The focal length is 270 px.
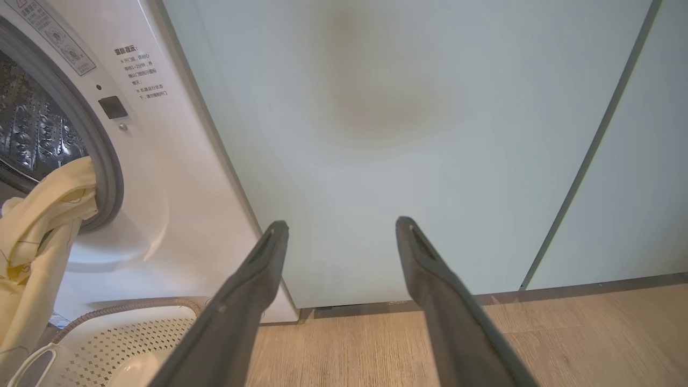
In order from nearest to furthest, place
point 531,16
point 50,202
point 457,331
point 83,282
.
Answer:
point 457,331 < point 531,16 < point 50,202 < point 83,282

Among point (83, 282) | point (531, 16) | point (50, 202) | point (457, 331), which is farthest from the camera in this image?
point (83, 282)

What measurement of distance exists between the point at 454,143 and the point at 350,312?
0.429 meters

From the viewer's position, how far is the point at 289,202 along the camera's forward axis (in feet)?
1.096

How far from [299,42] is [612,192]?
434 millimetres

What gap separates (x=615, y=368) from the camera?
423 millimetres

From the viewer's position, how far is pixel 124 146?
30.3 centimetres

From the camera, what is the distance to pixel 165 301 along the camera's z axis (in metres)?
0.474

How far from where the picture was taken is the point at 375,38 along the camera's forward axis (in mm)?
224

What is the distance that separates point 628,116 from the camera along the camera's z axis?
0.272 m

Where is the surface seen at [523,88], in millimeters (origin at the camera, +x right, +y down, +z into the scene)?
(179, -103, 253)

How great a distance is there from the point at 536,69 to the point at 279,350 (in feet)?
1.962

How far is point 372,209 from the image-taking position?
0.345 metres

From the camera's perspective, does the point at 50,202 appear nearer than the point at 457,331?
No

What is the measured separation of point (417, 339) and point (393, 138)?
0.422 metres

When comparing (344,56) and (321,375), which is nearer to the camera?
(344,56)

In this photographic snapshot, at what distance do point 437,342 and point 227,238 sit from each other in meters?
0.355

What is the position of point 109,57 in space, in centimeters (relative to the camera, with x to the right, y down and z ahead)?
(-20.5, -12.2, 22.6)

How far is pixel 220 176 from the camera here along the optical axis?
0.307 meters

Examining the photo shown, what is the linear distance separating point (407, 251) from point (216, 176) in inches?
10.88

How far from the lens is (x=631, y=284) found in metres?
0.534

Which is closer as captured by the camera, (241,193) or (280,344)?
(241,193)

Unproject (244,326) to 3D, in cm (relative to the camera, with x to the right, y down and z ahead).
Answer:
(-2.5, 3.4, 6.8)
